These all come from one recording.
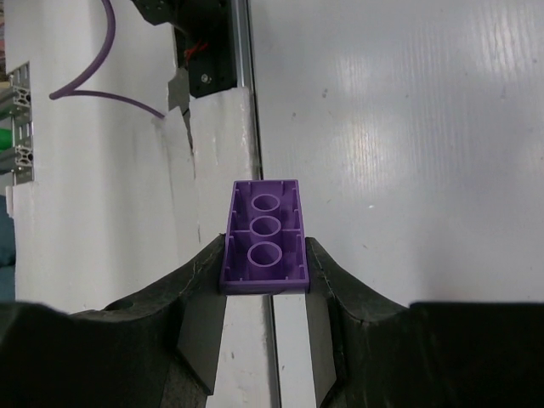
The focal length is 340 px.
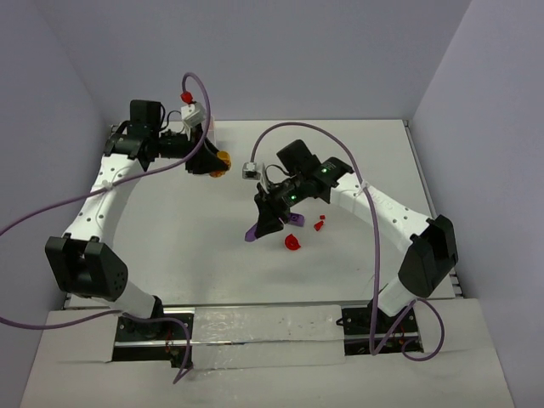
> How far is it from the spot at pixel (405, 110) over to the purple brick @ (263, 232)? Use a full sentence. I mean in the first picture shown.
The purple brick @ (263, 232) lies at a distance from the spot at pixel (405, 110) of about 23.5 cm.
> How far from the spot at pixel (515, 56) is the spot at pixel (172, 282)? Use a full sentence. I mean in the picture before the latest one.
Measured in 3D, the distance from the spot at pixel (172, 282) to the spot at pixel (515, 56) is 32.1 cm.
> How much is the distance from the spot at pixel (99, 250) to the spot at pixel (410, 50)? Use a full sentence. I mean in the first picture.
The spot at pixel (410, 50) lies at a distance from the spot at pixel (99, 250) of about 53.1 cm.
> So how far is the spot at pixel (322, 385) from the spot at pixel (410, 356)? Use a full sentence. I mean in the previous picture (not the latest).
The 3D distance between the spot at pixel (322, 385) and the spot at pixel (410, 356) comes to 5.3 cm.
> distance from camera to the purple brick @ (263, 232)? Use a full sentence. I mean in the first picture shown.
The estimated depth of the purple brick @ (263, 232) from the camera is 14.0 cm.
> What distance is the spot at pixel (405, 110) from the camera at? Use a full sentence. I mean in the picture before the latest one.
The range from the camera to the spot at pixel (405, 110) is 31.4 cm.
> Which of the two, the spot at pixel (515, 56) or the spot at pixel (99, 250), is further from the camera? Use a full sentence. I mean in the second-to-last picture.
Between the spot at pixel (99, 250) and the spot at pixel (515, 56), the one that lies farther from the camera is the spot at pixel (99, 250).
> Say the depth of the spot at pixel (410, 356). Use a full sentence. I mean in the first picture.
From where the picture was taken, the spot at pixel (410, 356) is about 3.3 cm away.
